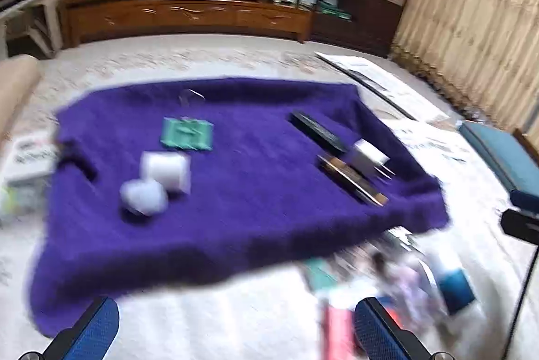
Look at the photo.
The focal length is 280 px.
**Question:** What camera-frame translation would place the white plug charger at x=366, y=154 exactly where the white roll at x=167, y=171 is (left/right, up/down, forward/back)? Report lengths in centimetres.
**Answer:** Left: 18.3cm, down: 3.0cm, back: 5.6cm.

**Question:** Which way does the white bulb at x=143, y=197 need to move relative to the camera to reach the black bar at x=317, y=128, farther or closer?
**Answer:** Farther.

**Question:** To sit in the horizontal centre of the image, should the green binder clip at x=187, y=134 move right or left?
**Answer:** Right.

**Question:** The wooden cabinet at x=186, y=16 is the goal; which way does the white bulb at x=143, y=197 move relative to the camera: farther or closer?
**Answer:** Farther.

**Question:** Image-space vertical direction needed to move the black bar at x=317, y=128 onto the white bulb at x=143, y=197: up or down?
**Answer:** Down.

